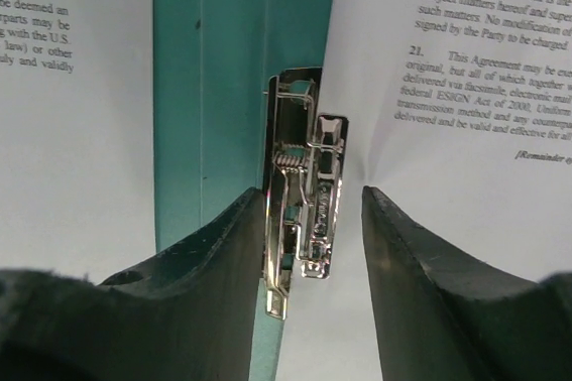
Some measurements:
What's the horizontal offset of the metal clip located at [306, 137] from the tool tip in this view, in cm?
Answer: Left by 0.2 centimeters
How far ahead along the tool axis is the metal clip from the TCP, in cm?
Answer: 1.4 centimeters
